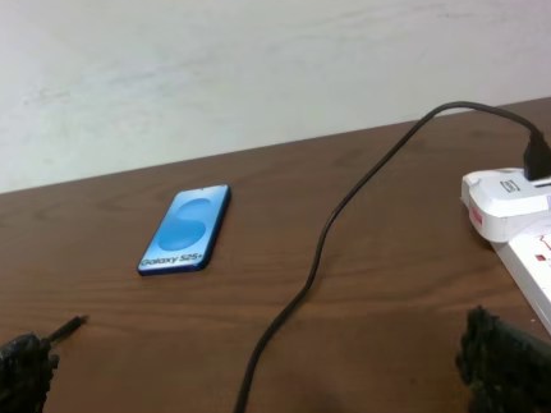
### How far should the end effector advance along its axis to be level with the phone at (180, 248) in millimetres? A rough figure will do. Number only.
294

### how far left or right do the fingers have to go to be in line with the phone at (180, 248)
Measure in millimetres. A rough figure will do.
62 to the left

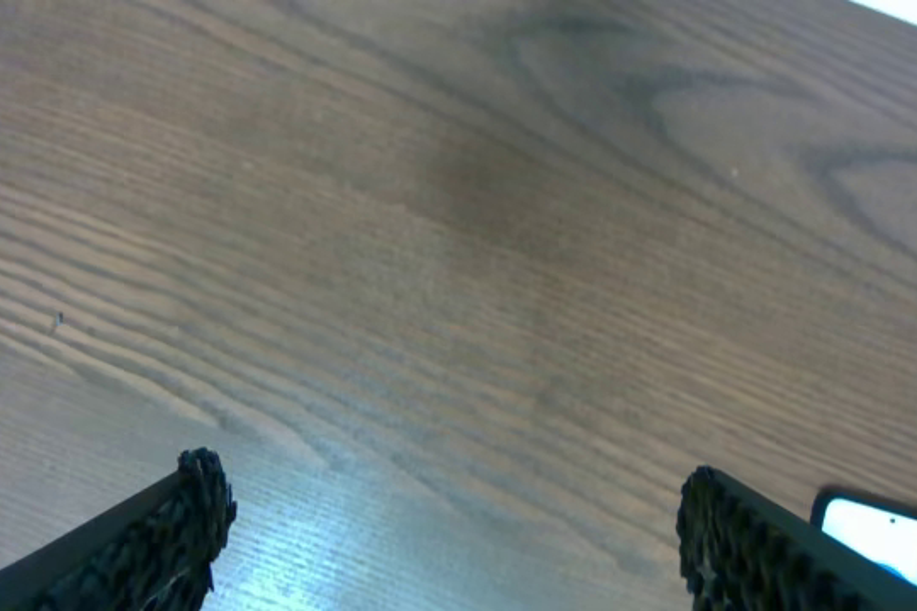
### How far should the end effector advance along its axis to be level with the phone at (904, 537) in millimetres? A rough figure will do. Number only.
134

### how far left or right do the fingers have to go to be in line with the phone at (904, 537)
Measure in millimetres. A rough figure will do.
237 to the right

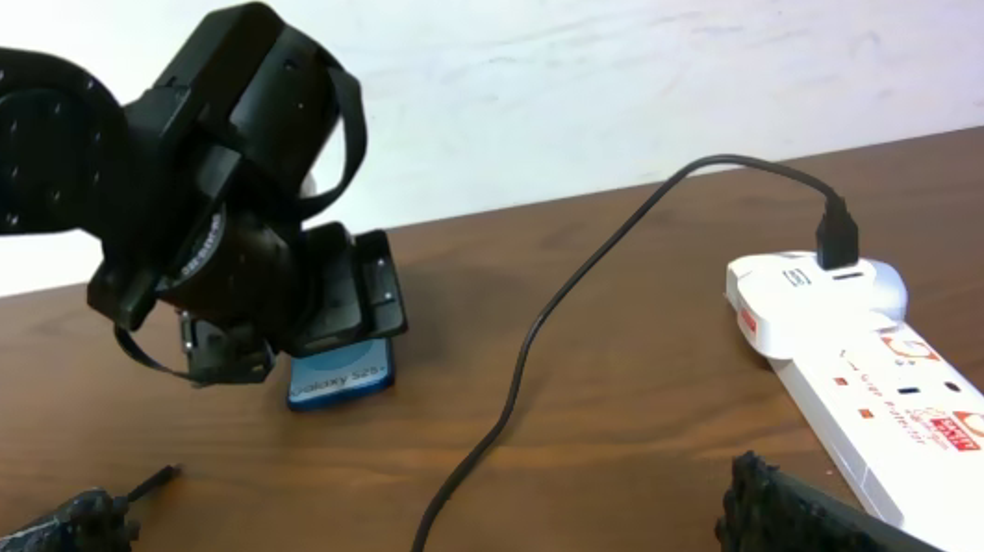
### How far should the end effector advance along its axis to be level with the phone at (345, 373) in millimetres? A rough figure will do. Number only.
274

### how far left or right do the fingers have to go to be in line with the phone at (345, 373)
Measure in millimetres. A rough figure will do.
40 to the left

